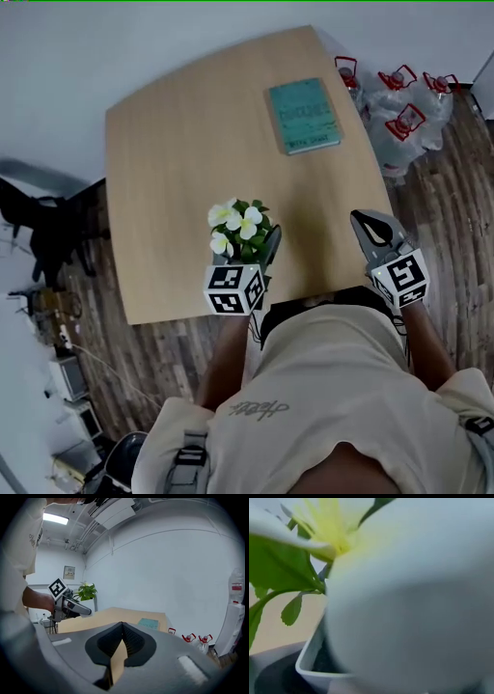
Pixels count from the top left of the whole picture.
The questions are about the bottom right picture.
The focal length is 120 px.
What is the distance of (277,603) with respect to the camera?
0.520 meters

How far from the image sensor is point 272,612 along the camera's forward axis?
0.449 metres

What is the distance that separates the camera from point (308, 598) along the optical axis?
64.7 centimetres

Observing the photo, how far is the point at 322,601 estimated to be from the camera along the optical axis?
65.7 centimetres
